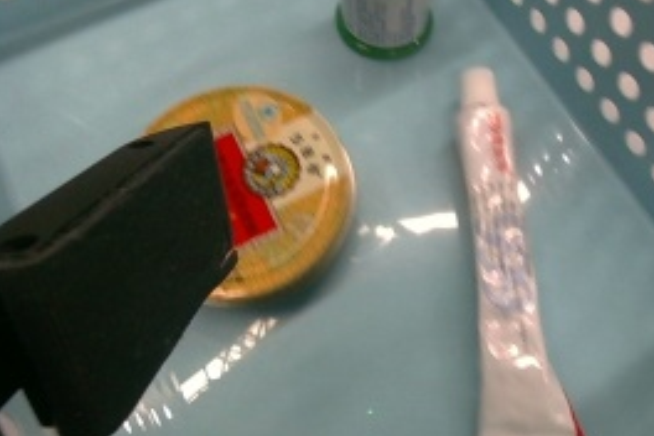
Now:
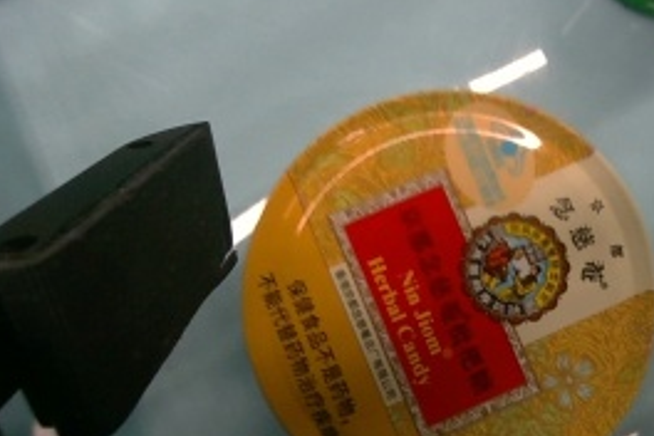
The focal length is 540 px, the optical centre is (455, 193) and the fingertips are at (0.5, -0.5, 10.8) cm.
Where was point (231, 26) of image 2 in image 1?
[125, 80]
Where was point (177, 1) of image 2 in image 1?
[93, 68]
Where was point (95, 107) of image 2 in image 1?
[39, 130]
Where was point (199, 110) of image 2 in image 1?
[101, 131]
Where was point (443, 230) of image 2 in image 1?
[232, 154]
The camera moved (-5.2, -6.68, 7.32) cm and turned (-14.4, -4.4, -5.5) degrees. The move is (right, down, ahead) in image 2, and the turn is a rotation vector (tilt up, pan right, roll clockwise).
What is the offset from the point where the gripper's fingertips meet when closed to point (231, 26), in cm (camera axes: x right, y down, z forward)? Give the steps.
In image 1: (125, 80)
Lens distortion: small
Corrected for the turn = (125, 80) rotated by (14.4, 4.4, 5.5) degrees = (171, -96)
Disparity in y = -96 - 26 = -122 px
Pixels from centre = -96 - 193 = -289 px
Depth = (focal length * move down - pixels from centre * move ahead) / disparity = (540 * (-6.68) - (-289) * 7.32) / (-122) = (-3607.2 - (-2115.48)) / (-122) = -1491.72 / (-122) = 12.2 cm
Right of the camera = (x - centre x) * depth / focal length = (231 - 455) * 12.2 / 540 = -5.1 cm
Down from the camera = (y - centre y) * depth / focal length = (26 - 193) * 12.2 / 540 = -3.8 cm
Offset = (right, down, depth) - fingertips = (-5.1, -3.8, 12.2) - (0.5, -0.5, 10.8) = (-5.6, -3.3, 1.4) cm
Is that point where the fingertips would close? no
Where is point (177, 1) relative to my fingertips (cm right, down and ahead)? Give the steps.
In image 1: (93, 68)
Lens distortion: small
Corrected for the turn = (93, 68) rotated by (14.4, 4.4, 5.5) degrees = (138, -112)
Disparity in y = -112 - 1 = -113 px
Pixels from centre = -112 - 193 = -305 px
Depth = (focal length * move down - pixels from centre * move ahead) / disparity = (540 * (-6.68) - (-305) * 7.32) / (-113) = (-3607.2 - (-2232.6)) / (-113) = -1374.6 / (-113) = 12.2 cm
Right of the camera = (x - centre x) * depth / focal length = (177 - 455) * 12.2 / 540 = -6.3 cm
Down from the camera = (y - centre y) * depth / focal length = (1 - 193) * 12.2 / 540 = -4.3 cm
Offset = (right, down, depth) - fingertips = (-6.3, -4.3, 12.2) - (0.5, -0.5, 10.8) = (-6.8, -3.8, 1.4) cm
Is that point where the fingertips would close? no
